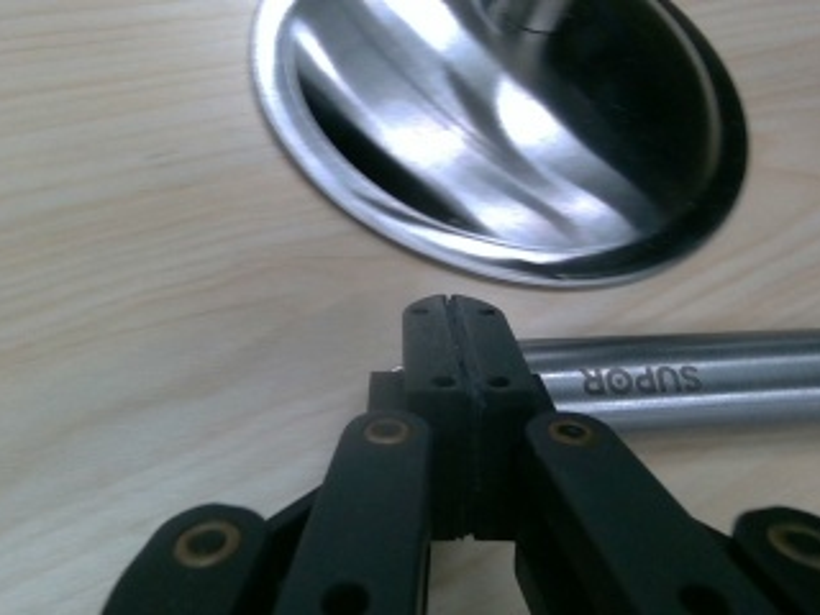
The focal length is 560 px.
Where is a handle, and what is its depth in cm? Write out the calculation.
Location: (734, 377)
Opposite edges: (728, 335), (731, 422)
Apparent size = √((731 − 728)² + (422 − 335)²) = 87 px
Actual size ≈ 1.9 cm
Distance from the camera = focal length × actual size / apparent size = 560 × 1.9 / 87 = 12.2 cm
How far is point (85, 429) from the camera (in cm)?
10.4
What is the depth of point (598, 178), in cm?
14.7
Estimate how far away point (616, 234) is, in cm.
14.1
